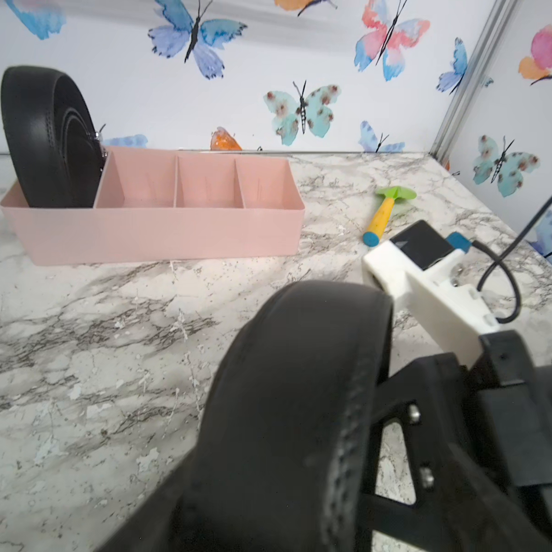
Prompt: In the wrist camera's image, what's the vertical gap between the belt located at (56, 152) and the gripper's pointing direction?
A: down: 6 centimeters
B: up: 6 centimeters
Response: B

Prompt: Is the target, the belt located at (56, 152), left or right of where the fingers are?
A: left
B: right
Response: A

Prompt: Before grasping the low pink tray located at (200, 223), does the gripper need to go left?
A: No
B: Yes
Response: B

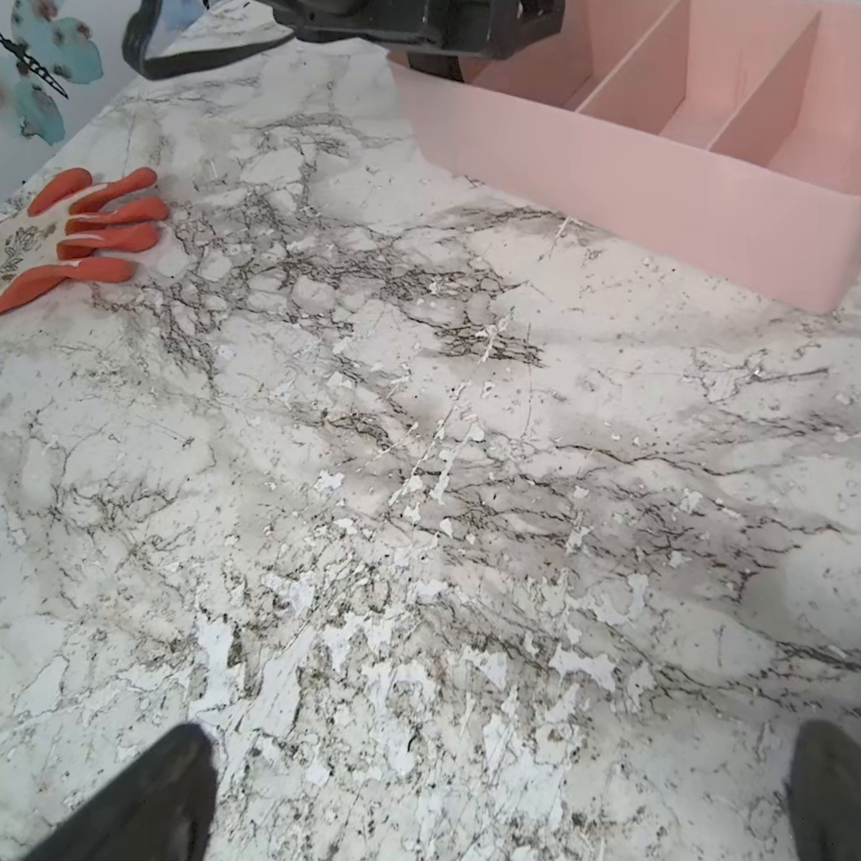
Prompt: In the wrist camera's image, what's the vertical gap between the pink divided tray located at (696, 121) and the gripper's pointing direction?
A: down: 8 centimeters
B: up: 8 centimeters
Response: B

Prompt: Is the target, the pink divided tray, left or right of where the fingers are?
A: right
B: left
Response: A

